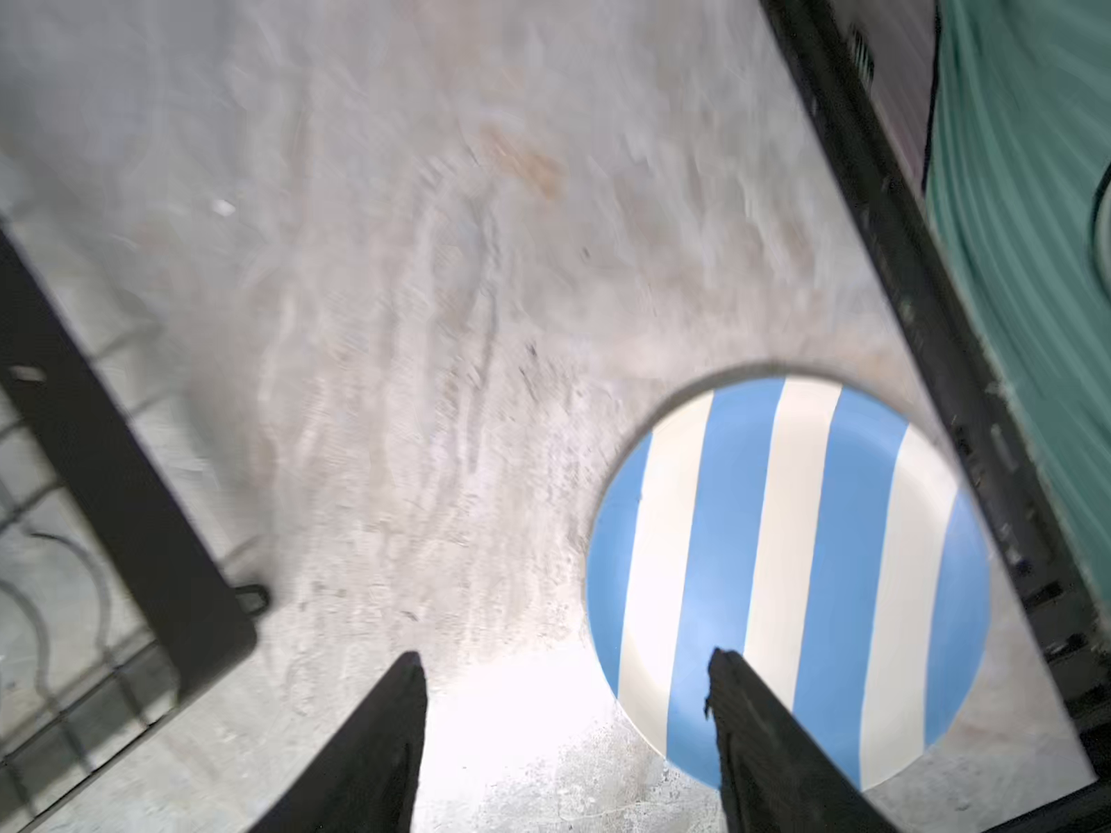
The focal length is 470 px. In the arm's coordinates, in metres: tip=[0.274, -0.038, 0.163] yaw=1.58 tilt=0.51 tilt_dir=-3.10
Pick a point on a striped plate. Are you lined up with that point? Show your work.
Striped plate: pixel (789, 542)
Going straight down, the gripper lands at: (567, 526)
Gap right in the picture ≈ 0.120 m
Gap up in the picture ≈ -0.006 m
Picture right, in the arm's axes = (cos(yaw), sin(yaw)) = (cos(1.58), sin(1.58)) = (-0.009, 1.000)
Picture up, in the arm's axes = (-sin(yaw), cos(yaw)) = (-1.000, -0.009)
Move = gap right × picture right + gap up × picture up = 0.120 × (-0.009, 1.000) + (-0.006) × (-1.000, -0.009) = (0.005, 0.120) m
New position = tip + move = (0.274, -0.038) + (0.005, 0.120) = (0.279, 0.082) m
Length of the move = √(0.005² + 0.120²) = 0.120 m
Lined up (within 0.02 m)? 0.120 ≥ 0.02, so no
